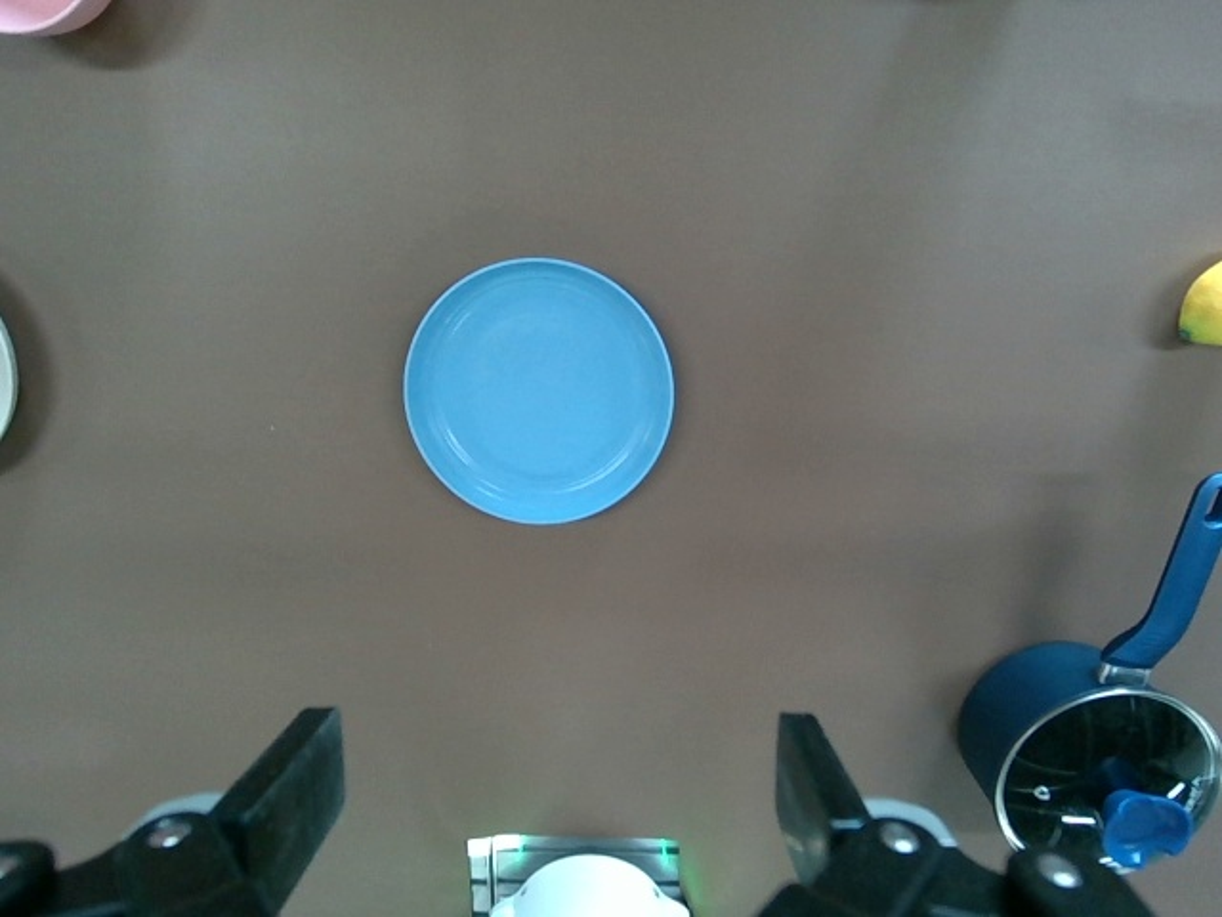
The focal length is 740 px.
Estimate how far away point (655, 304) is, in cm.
55.6
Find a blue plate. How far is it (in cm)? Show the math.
Location: (537, 377)
Opposite edges: (405, 390), (673, 390)
Apparent size = 673 − 405 = 268 px
Real size ≈ 20.2 cm
Depth = focal length × real size / apparent size = 740 × 20.2 / 268 = 55.8 cm
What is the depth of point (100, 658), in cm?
62.7
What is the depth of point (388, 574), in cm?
60.9
